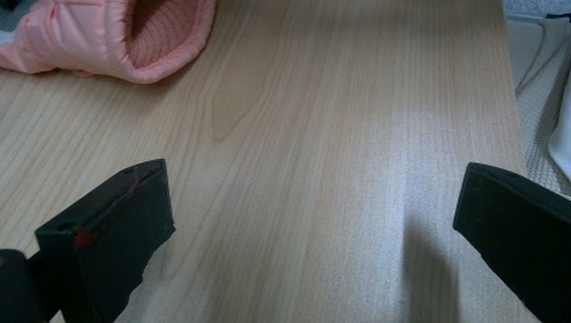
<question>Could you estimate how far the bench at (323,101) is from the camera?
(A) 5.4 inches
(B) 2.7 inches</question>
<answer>A</answer>
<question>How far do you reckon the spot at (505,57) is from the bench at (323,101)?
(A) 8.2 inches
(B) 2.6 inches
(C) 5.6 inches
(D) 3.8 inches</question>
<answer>D</answer>
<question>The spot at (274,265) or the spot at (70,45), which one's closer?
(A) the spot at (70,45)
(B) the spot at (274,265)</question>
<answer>B</answer>
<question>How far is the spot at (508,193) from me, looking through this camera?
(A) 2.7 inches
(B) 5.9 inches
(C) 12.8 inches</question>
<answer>A</answer>
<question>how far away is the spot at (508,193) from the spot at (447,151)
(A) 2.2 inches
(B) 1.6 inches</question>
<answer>A</answer>
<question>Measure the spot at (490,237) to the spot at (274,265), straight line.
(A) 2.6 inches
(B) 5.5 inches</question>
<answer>A</answer>
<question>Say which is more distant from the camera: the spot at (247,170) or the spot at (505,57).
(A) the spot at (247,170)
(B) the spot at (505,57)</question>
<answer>B</answer>
